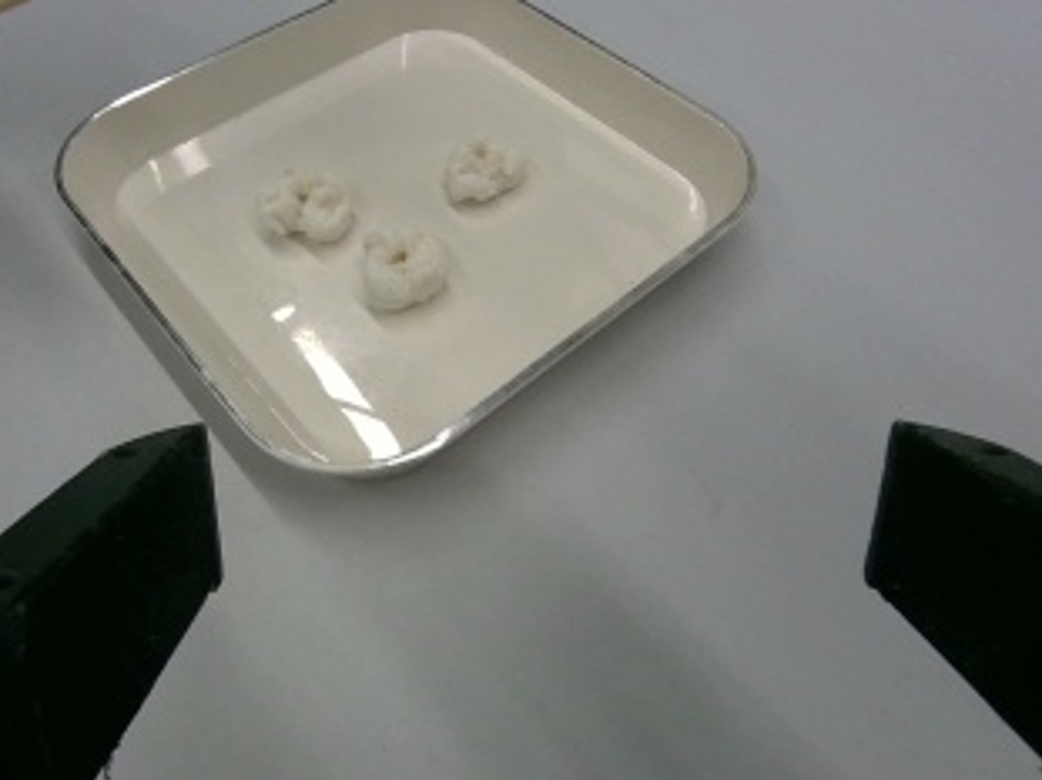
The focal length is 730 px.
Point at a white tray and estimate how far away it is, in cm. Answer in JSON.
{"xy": [350, 95], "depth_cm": 23.7}
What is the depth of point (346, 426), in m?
0.169
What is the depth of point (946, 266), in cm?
19.5
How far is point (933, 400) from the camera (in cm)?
17.2
